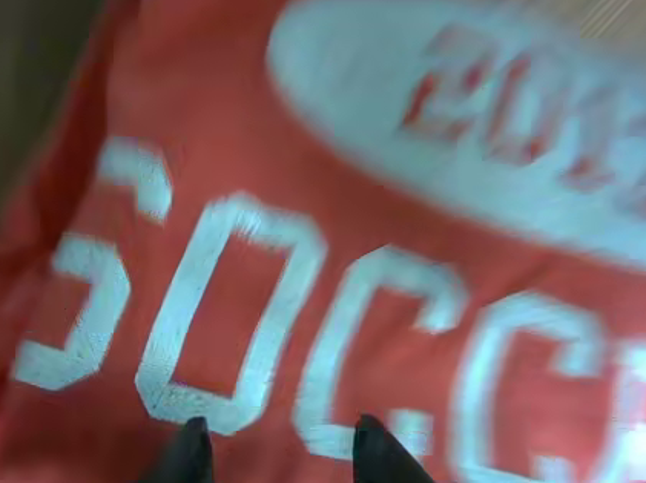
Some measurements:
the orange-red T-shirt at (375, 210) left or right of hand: right
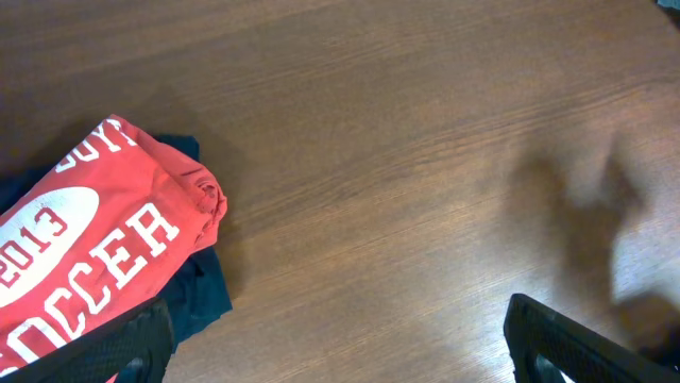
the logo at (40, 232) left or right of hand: left
